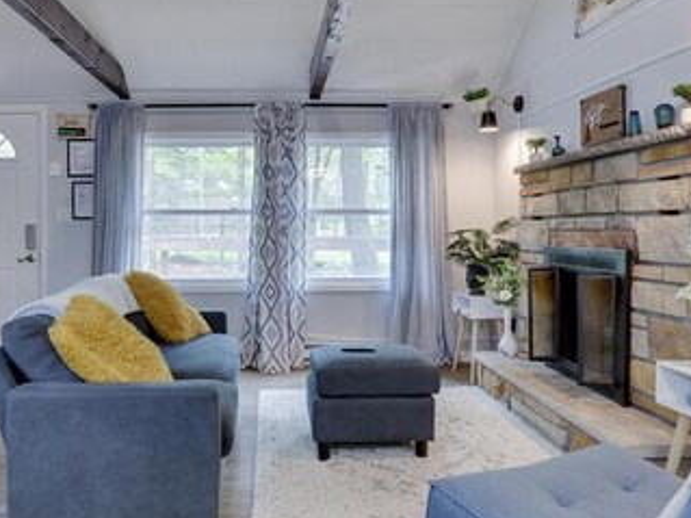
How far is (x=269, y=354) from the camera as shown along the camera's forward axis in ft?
16.0

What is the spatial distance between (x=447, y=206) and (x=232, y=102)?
78.4 inches

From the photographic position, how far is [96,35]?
417 centimetres

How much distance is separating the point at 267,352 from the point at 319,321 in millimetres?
556

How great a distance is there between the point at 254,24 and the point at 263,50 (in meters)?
0.28

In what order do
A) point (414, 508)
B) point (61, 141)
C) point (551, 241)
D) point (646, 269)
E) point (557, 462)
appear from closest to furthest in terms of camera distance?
point (557, 462), point (414, 508), point (646, 269), point (551, 241), point (61, 141)

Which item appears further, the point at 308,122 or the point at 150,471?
the point at 308,122

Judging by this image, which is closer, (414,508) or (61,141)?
(414,508)

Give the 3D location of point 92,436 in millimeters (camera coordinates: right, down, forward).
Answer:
(-861, 595, 2035)

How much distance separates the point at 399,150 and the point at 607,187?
1.95 m

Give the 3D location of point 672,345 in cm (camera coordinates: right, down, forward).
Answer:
(146, 38, 295)

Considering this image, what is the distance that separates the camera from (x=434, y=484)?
1.81 m

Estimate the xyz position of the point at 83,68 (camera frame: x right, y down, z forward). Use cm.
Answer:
(-191, -139, 423)

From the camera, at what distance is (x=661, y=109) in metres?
2.93

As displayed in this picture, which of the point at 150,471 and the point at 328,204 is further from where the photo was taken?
the point at 328,204

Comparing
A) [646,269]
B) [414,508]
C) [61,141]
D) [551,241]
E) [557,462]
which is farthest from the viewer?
[61,141]

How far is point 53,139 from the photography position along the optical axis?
4.81 metres

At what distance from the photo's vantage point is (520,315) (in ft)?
14.4

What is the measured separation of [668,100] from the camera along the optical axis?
3.05 m

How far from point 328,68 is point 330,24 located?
0.73 m

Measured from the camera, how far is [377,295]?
207 inches

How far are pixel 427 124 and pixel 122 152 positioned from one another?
250 centimetres

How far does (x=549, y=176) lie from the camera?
13.6 ft
